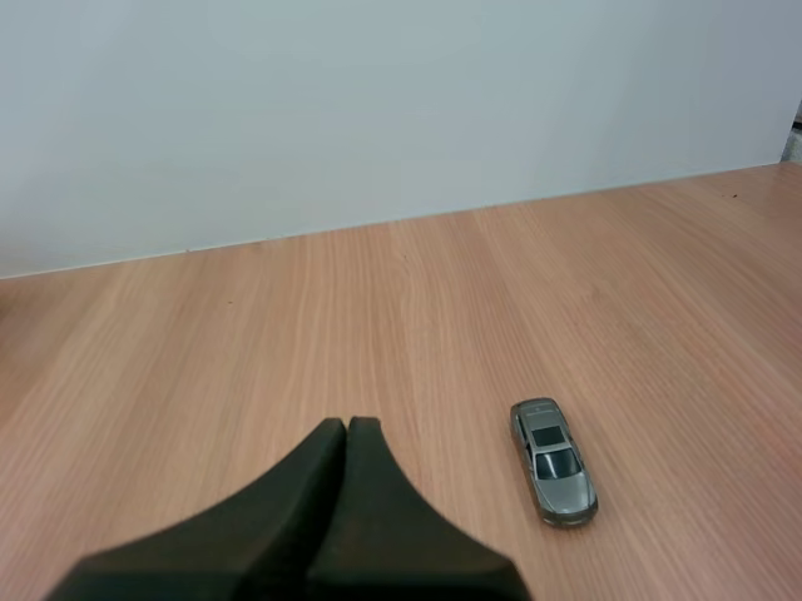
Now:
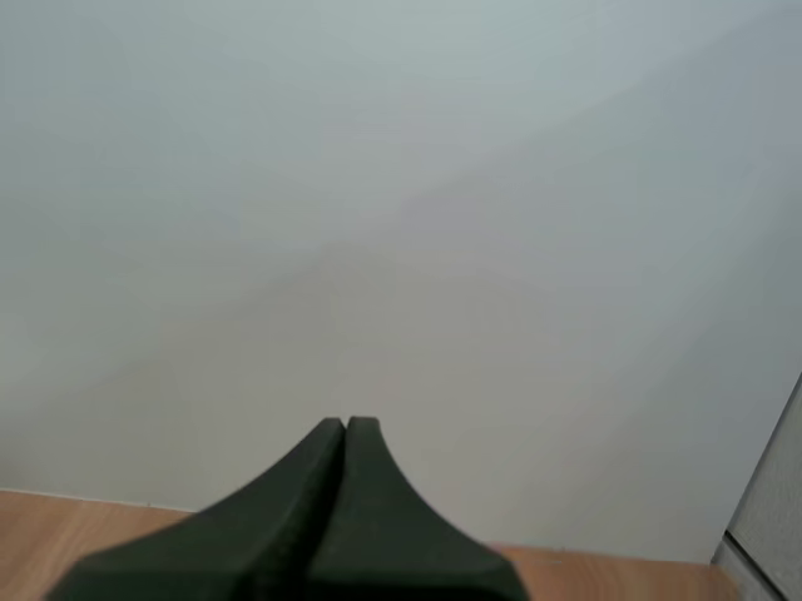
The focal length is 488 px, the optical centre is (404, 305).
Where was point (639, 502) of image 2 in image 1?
[692, 103]
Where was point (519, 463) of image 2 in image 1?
[547, 88]
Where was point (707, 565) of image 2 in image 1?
[777, 163]
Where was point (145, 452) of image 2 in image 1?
[159, 191]
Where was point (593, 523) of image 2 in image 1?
[644, 145]
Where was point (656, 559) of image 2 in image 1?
[719, 172]
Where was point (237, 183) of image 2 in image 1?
out of view
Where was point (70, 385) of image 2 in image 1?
[50, 130]
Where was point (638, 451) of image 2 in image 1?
[683, 30]
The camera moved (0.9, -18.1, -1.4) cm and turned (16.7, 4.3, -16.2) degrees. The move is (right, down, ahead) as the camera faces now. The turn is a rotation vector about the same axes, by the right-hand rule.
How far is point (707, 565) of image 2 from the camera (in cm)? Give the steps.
In image 1: (777, 163)
Lens distortion: small
With the camera's turn undone = (777, 163) rotated by (-16.7, -4.3, 16.2) degrees = (722, 407)
Parallax in y = 407 - 565 = -158 px
Pixels from centre = 407 - 305 = 102 px
Depth = (focal length * move down - pixels from centre * move ahead) / parallax = (488 * (-18.1) - 102 * (-1.4)) / (-158) = (-8832.8 - (-142.8)) / (-158) = -8690 / (-158) = 55.0 cm
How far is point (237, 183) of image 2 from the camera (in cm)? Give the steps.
In image 1: out of view, so can't triangulate
Depth ≈ 37.1 cm
